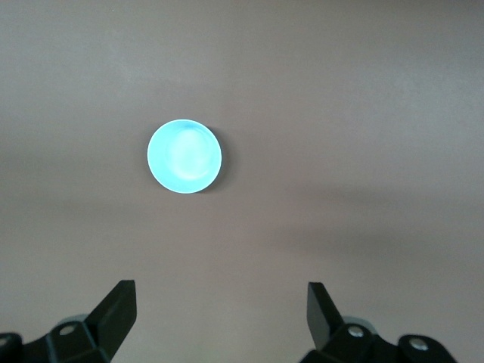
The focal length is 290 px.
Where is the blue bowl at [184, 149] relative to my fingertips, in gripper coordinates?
left 0.089m / up 0.077m / forward 0.355m
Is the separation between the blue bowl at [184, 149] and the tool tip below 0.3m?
no
